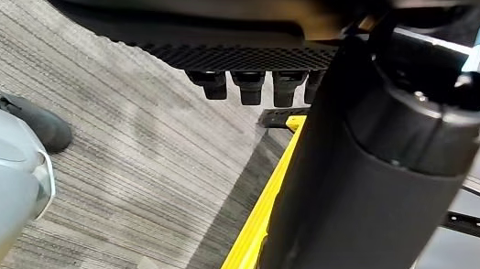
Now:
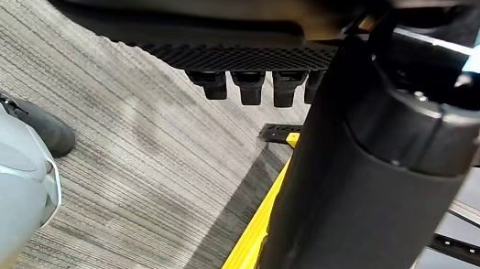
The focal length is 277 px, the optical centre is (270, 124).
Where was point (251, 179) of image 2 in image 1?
[253, 167]
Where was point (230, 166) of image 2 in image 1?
[231, 154]
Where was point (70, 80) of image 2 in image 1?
[61, 74]
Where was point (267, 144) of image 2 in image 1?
[266, 130]
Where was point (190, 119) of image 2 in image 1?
[187, 108]
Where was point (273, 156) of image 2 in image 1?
[274, 142]
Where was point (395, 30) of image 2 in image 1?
on the gripper
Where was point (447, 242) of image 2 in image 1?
[455, 217]
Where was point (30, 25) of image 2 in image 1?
[17, 19]
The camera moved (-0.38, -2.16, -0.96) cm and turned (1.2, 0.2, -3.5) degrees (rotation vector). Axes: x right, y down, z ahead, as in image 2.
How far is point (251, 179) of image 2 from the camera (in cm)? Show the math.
Match in image 1: (253, 167)
Lens distortion: small
Without the rotation = (253, 167) rotated by (-1.2, -0.2, 3.5) degrees = (249, 172)
Parallax in y = 172 − 179 = -7 px, too small to triangulate
Estimated depth ≈ 73.2 cm
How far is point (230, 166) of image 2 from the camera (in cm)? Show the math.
Match in image 1: (231, 154)
Lens distortion: small
Without the rotation = (231, 154) rotated by (-1.2, -0.2, 3.5) degrees = (228, 157)
Parallax in y = 157 − 166 = -9 px, too small to triangulate
Estimated depth ≈ 69.5 cm
